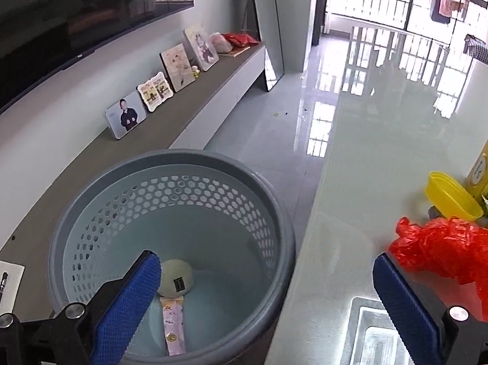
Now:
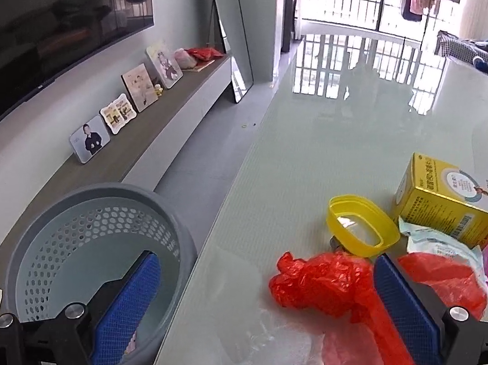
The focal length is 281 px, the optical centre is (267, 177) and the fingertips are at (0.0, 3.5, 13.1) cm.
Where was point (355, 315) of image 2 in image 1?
[465, 275]
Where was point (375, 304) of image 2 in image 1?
out of view
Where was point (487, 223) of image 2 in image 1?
out of view
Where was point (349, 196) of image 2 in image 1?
[440, 173]
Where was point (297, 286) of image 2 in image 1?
[417, 248]
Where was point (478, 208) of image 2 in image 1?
out of view
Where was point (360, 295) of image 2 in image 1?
[480, 251]
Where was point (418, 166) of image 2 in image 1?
out of view
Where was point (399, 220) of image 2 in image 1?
[482, 196]
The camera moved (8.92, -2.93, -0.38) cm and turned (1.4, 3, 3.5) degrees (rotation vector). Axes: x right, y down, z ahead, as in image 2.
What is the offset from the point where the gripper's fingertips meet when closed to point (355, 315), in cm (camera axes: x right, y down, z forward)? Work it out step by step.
In image 1: (465, 275)
Lens distortion: too large to triangulate
Estimated depth ≈ 18.2 cm
Right of the camera ≈ 6.6 cm
Down from the camera ≈ 10.2 cm
From the fingertips = (right, down, depth) - fingertips = (6.6, 10.2, 18.2) - (0.0, 3.5, 13.1) = (6.6, 6.7, 5.1) cm
Is that point where the fingertips would close? no
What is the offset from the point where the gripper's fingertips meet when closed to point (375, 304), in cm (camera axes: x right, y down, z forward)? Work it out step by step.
In image 1: out of view, so can't triangulate
Estimated depth ≈ 15.4 cm
Right of the camera ≈ 6.8 cm
Down from the camera ≈ 8.0 cm
From the fingertips = (right, down, depth) - fingertips = (6.8, 8.0, 15.4) - (0.0, 3.5, 13.1) = (6.8, 4.5, 2.3) cm
Is that point where the fingertips would close? no
